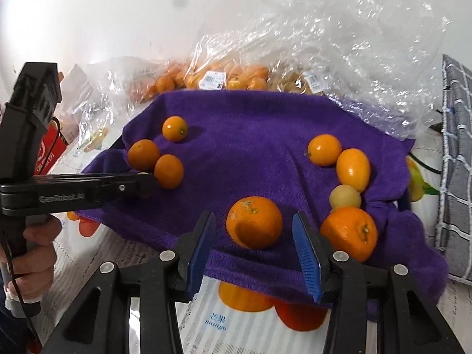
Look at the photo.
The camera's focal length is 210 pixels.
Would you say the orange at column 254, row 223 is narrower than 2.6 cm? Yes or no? No.
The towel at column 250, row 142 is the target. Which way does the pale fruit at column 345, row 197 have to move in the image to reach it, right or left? left
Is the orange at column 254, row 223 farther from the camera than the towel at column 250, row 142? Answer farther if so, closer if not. closer
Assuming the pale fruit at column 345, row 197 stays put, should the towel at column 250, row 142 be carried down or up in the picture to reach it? down
